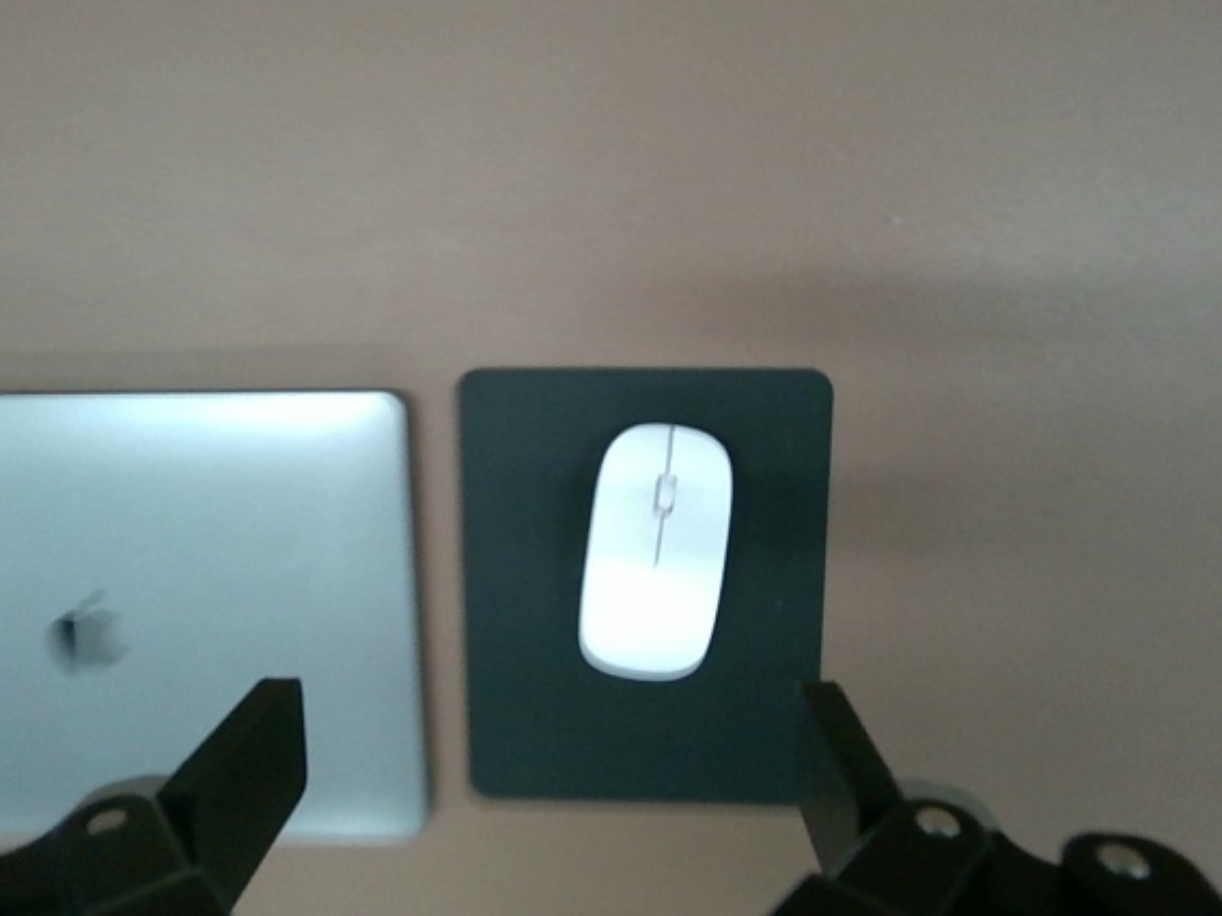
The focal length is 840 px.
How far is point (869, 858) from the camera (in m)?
0.097
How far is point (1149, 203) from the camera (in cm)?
34.5
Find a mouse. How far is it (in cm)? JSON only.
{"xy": [664, 483], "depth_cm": 35.1}
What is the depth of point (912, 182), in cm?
34.6
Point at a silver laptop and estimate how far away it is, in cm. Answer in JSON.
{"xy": [123, 559], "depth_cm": 37.1}
